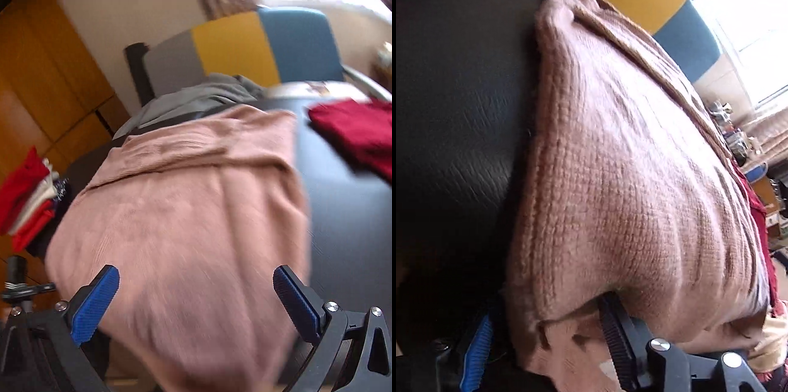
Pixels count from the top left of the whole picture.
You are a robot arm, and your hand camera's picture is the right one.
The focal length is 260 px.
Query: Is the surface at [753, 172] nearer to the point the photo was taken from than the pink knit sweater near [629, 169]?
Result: No
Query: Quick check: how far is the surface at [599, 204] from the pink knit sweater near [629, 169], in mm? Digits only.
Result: 24
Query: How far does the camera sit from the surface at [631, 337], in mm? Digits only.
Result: 78
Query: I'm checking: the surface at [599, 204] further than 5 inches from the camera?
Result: No
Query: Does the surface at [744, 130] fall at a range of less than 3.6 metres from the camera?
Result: Yes
